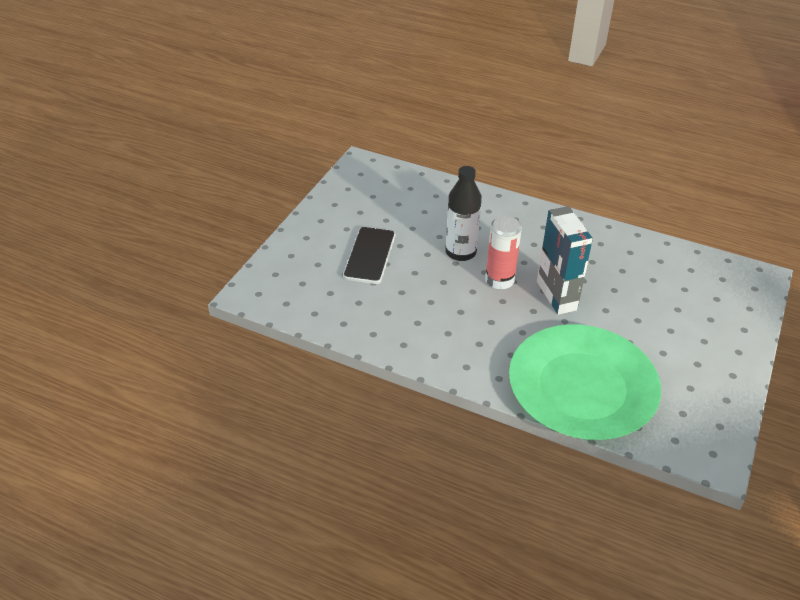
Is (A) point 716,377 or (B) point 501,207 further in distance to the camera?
(B) point 501,207

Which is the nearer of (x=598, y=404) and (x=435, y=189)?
(x=598, y=404)

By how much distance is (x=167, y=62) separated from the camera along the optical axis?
3346 millimetres

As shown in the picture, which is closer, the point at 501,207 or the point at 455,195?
the point at 455,195

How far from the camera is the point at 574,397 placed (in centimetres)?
136.3

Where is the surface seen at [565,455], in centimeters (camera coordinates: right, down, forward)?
(39.4, 37.0, 203.2)

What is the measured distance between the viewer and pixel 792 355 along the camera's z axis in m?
2.267

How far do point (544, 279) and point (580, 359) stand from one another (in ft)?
0.574

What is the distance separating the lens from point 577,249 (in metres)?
1.400

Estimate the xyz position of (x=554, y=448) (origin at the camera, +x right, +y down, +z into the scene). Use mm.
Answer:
(370, 356, 2046)

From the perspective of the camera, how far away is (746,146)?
9.721ft

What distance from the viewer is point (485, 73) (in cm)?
330.4

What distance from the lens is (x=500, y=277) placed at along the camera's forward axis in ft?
4.986

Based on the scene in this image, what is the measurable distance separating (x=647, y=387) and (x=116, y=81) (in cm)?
257.2

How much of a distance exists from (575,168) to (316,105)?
0.972m

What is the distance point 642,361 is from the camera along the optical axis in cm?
140.1

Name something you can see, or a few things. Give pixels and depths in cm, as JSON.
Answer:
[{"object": "bottle", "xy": [463, 216], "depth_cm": 152.6}, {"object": "box", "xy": [564, 259], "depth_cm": 142.4}]

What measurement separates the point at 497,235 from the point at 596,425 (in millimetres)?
362
